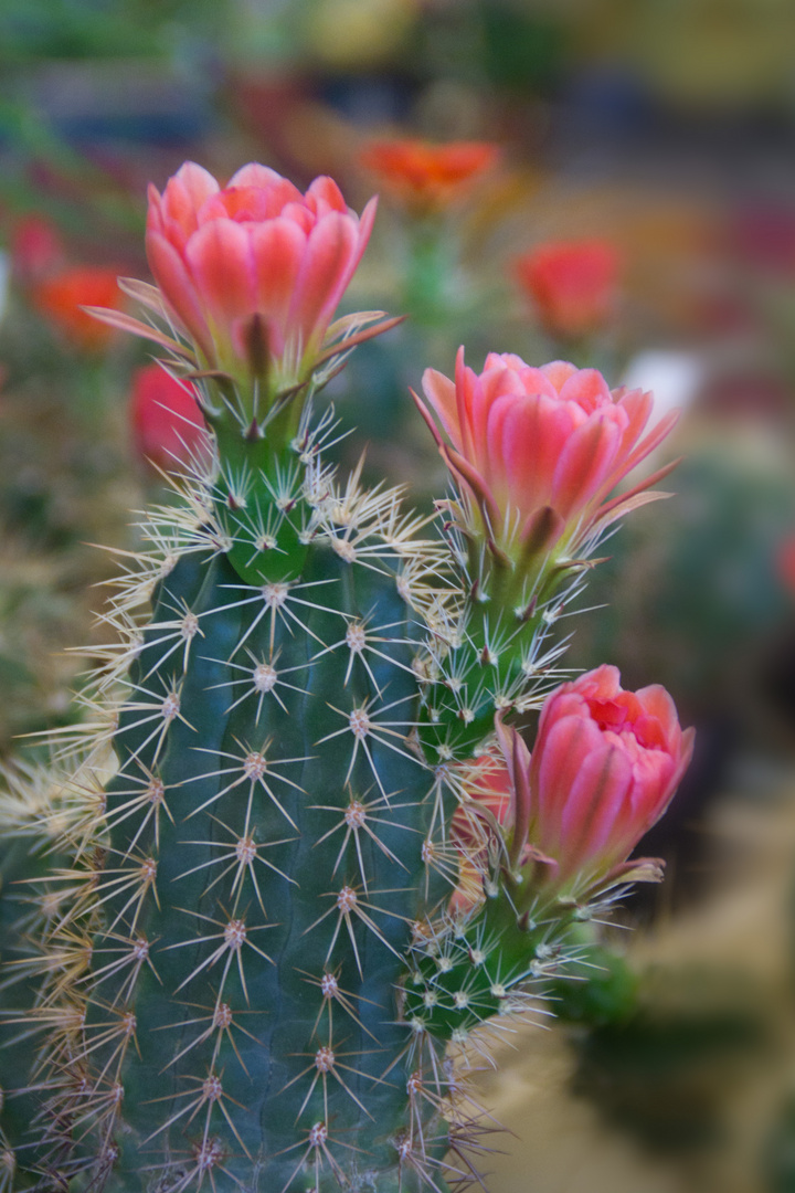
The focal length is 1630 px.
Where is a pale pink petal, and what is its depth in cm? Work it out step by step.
Pixel: (596, 806)
Endpoints: (575, 869), (614, 746)
Span in the image = √((614 - 575)² + (869 - 746)²) = 129 px
Physical span ≈ 2.6 cm
Depth = focal length · physical span / span in the image = 1630 · 2.6 / 129 = 32.9 cm
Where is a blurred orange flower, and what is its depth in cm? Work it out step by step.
Pixel: (428, 169)
Endpoints: (366, 168), (495, 164)
Span in the image = √((495 - 366)² + (168 - 164)²) = 129 px
Physical span ≈ 5.5 cm
Depth = focal length · physical span / span in the image = 1630 · 5.5 / 129 = 69.5 cm
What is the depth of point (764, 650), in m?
0.838
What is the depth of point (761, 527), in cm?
94.9
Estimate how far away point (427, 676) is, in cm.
36.5
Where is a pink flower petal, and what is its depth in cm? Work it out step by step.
Pixel: (324, 273)
Endpoints: (304, 348), (341, 214)
Span in the image = √((341 - 304)² + (348 - 214)²) = 139 px
Physical span ≈ 2.8 cm
Depth = focal length · physical span / span in the image = 1630 · 2.8 / 139 = 32.8 cm
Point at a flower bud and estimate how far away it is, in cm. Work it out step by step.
Pixel: (594, 780)
Endpoints: (553, 883), (629, 692)
Span in the image = √((629 - 553)² + (883 - 692)²) = 206 px
Physical span ≈ 4.3 cm
Depth = focal length · physical span / span in the image = 1630 · 4.3 / 206 = 34.0 cm
